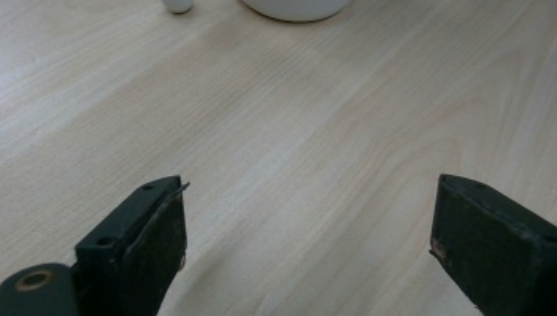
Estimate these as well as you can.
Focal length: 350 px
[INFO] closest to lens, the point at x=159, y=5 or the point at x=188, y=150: point at x=188, y=150
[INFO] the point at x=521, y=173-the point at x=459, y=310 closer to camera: point at x=459, y=310
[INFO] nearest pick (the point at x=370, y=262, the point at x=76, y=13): point at x=370, y=262
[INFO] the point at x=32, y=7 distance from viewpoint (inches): 7.3
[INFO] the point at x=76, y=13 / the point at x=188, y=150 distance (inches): 4.3
